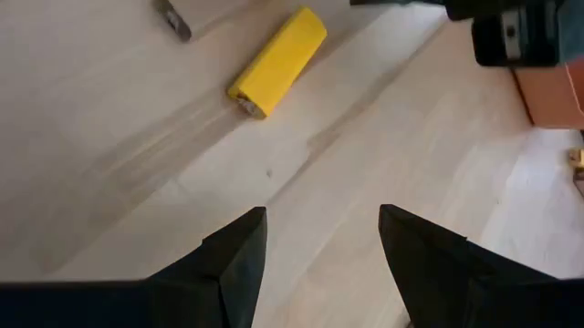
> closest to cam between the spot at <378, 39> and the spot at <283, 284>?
the spot at <283, 284>
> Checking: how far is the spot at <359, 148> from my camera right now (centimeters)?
21.5 cm
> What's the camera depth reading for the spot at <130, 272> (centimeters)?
13.1 cm
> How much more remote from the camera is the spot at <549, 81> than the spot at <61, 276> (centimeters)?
21.3 cm
